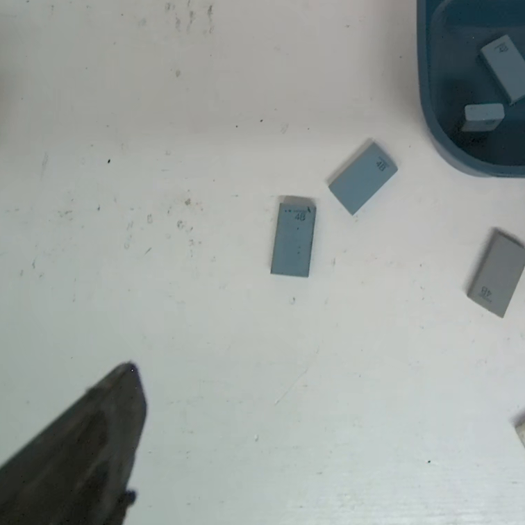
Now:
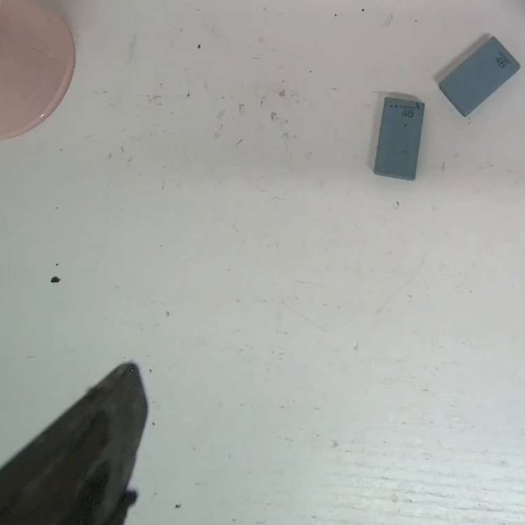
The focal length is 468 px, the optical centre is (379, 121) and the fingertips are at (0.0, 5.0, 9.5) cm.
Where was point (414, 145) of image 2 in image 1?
[307, 245]
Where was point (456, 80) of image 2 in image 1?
[343, 182]
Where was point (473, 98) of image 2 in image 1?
[358, 198]
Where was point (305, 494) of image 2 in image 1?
out of view
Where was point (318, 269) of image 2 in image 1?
[221, 368]
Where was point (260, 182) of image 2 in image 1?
[167, 288]
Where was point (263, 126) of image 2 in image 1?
[170, 234]
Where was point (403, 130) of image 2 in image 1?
[296, 233]
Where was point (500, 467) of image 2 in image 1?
out of view
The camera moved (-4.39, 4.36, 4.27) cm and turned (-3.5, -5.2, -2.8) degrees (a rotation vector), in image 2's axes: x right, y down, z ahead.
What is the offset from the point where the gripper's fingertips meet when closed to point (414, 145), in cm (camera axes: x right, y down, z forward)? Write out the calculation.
In image 1: (307, 245)
Lens distortion: small
Corrected for the turn = (307, 245) rotated by (3.5, 5.2, 2.8) degrees = (346, 211)
Disparity in x = 346 - 414 = -68 px
Pixels from centre = 346 - 379 = -33 px
Depth = (focal length * move right - pixels from centre * move ahead) / disparity = (468 * (-4.39) - (-33) * 4.27) / (-68) = (-2054.52 - (-140.91)) / (-68) = -1913.61 / (-68) = 28.1 cm
Right of the camera = (x - centre x) * depth / focal length = (414 - 379) * 28.1 / 468 = 2.1 cm
Down from the camera = (y - centre y) * depth / focal length = (145 - 121) * 28.1 / 468 = 1.4 cm
Offset = (right, down, depth) - fingertips = (2.1, 1.4, 28.1) - (0.0, 5.0, 9.5) = (2.1, -3.6, 18.6) cm
If I closed now, would that point be between the fingertips? no
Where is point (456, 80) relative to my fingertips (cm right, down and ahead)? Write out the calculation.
In image 1: (343, 182)
Lens distortion: small
Corrected for the turn = (343, 182) rotated by (3.5, 5.2, 2.8) degrees = (383, 152)
Disparity in x = 383 - 456 = -73 px
Pixels from centre = 383 - 379 = 4 px
Depth = (focal length * move right - pixels from centre * move ahead) / disparity = (468 * (-4.39) - 4 * 4.27) / (-73) = (-2054.52 - 17.08) / (-73) = -2071.6 / (-73) = 28.4 cm
Right of the camera = (x - centre x) * depth / focal length = (456 - 379) * 28.4 / 468 = 4.7 cm
Down from the camera = (y - centre y) * depth / focal length = (80 - 121) * 28.4 / 468 = -2.5 cm
Offset = (right, down, depth) - fingertips = (4.7, -2.5, 28.4) - (0.0, 5.0, 9.5) = (4.7, -7.5, 18.9) cm
If I closed now, would that point be between the fingertips? no
